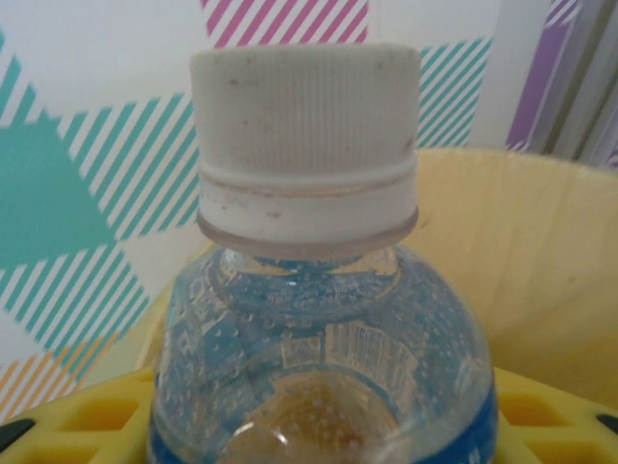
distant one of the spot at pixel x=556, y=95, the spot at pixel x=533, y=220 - the spot at pixel x=556, y=95
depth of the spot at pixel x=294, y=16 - 19.6 centimeters
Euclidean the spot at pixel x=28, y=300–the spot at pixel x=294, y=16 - 24.9 centimeters
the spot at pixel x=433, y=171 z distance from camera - 22.4 centimeters
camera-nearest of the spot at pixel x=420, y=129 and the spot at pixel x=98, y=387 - the spot at pixel x=98, y=387
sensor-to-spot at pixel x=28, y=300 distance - 25.7 centimeters
